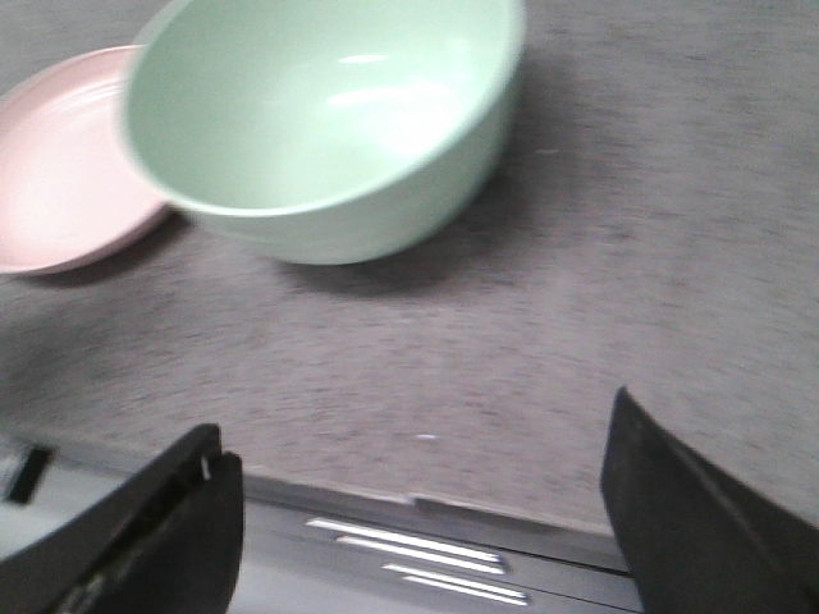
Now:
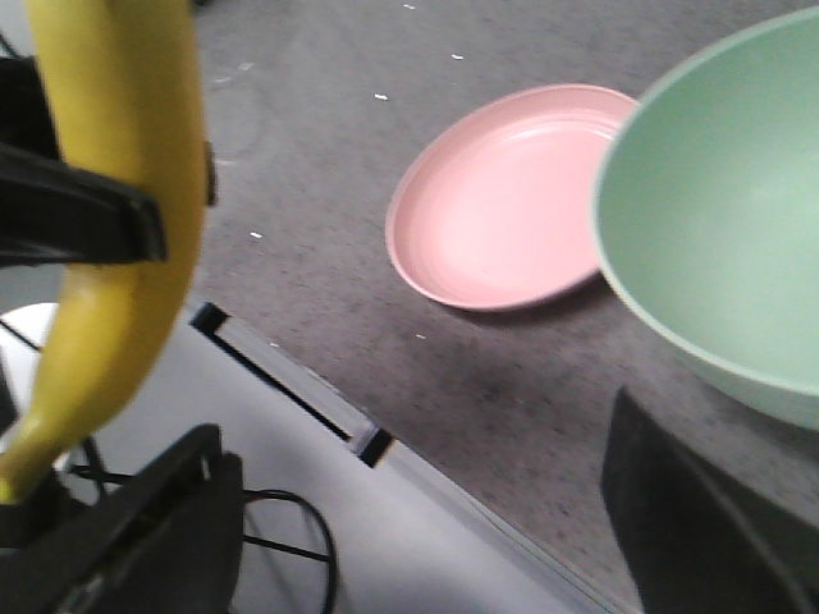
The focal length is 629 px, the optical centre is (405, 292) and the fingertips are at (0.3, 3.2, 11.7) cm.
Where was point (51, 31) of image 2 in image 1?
out of view
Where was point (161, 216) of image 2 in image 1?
out of view
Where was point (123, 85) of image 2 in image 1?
out of view
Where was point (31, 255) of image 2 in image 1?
out of view
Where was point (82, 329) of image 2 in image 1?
out of view
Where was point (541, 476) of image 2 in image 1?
[158, 397]
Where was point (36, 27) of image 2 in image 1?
out of view
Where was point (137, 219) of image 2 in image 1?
out of view
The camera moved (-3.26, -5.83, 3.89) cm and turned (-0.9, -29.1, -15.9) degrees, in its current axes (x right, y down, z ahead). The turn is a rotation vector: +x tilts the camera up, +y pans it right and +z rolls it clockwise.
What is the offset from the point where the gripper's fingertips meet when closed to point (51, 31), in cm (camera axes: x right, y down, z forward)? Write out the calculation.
In image 1: out of view, so can't triangulate
Depth ~ 15.8 cm
Right of the camera = (x - centre x) * depth / focal length = (51 - 405) * 15.8 / 629 = -8.9 cm
Down from the camera = (y - centre y) * depth / focal length = (31 - 292) * 15.8 / 629 = -6.6 cm
From the fingertips = (right, down, depth) - fingertips = (-8.9, -6.6, 15.8) - (0.3, 3.2, 11.7) = (-9.2, -9.8, 4.1) cm
Between the fingers? no
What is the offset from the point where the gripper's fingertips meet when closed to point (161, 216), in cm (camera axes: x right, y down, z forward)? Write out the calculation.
In image 1: out of view, so can't triangulate
Depth ~ 18.9 cm
Right of the camera = (x - centre x) * depth / focal length = (161 - 405) * 18.9 / 629 = -7.3 cm
Down from the camera = (y - centre y) * depth / focal length = (216 - 292) * 18.9 / 629 = -2.3 cm
From the fingertips = (right, down, depth) - fingertips = (-7.3, -2.3, 18.9) - (0.3, 3.2, 11.7) = (-7.6, -5.5, 7.2) cm
Between the fingers? no
